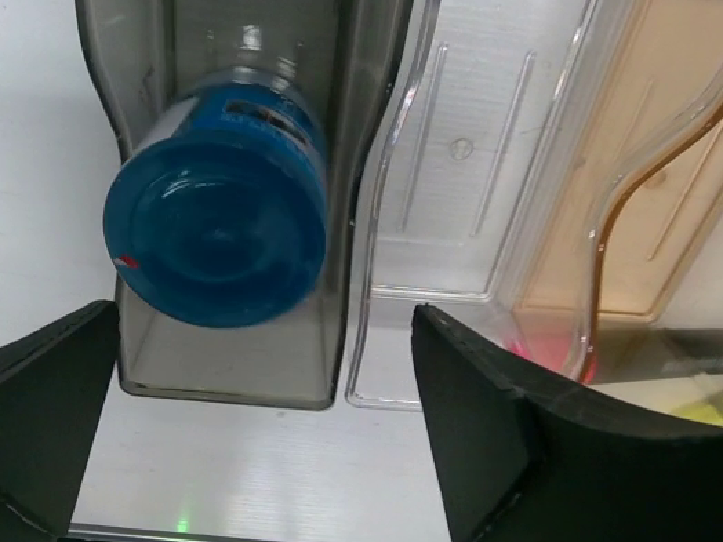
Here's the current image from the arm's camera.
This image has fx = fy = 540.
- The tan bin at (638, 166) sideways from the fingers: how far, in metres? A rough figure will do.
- 0.15 m right.
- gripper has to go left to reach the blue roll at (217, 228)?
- Yes.
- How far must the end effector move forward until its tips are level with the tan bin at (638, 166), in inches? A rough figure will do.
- 3 in.
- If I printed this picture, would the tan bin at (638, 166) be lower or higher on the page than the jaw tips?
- Higher.
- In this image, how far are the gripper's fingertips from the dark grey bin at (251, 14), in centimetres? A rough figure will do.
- 11 cm.
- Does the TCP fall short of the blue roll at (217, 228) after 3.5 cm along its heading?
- No.
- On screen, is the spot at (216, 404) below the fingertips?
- Yes.
